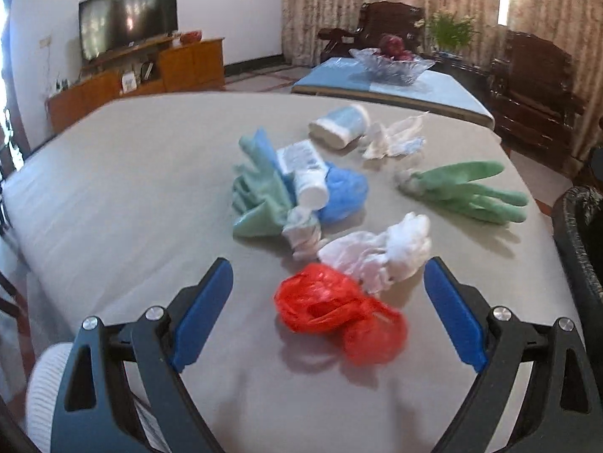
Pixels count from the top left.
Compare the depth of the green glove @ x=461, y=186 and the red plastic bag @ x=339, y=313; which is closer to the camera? the red plastic bag
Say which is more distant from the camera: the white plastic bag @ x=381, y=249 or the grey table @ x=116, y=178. the grey table
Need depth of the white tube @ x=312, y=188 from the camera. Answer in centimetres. 21.3 centimetres
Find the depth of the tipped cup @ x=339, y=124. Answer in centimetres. 36.7 centimetres
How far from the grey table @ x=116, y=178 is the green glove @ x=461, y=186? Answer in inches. 18.6 inches
